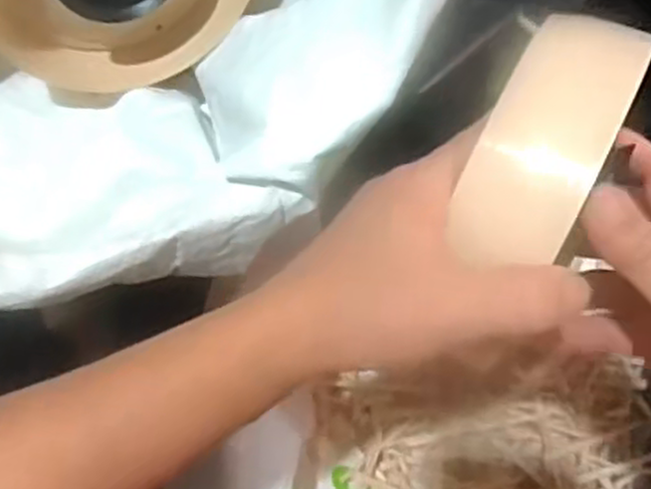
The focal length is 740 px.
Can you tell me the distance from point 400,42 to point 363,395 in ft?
1.12

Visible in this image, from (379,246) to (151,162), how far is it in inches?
7.00

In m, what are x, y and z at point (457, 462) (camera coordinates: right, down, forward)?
(0.094, 0.161, 0.595)

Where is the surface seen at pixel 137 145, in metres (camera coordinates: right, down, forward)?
(-0.106, -0.055, 0.404)

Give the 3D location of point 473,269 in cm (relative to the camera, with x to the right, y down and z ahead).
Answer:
(4.9, 0.8, 26.6)

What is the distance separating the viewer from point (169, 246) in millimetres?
352

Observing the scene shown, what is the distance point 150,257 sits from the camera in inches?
13.69

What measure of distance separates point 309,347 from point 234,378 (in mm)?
28

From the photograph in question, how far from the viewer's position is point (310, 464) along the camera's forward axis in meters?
0.58

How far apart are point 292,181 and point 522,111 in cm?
12.4

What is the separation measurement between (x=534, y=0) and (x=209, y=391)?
45.8cm

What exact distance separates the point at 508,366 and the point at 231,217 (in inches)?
12.72

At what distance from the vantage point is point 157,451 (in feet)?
0.83

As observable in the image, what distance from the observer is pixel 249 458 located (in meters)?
0.47

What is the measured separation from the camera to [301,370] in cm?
26.8

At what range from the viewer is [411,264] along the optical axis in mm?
267

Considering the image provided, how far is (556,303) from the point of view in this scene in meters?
0.27

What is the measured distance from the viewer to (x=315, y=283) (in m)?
0.27
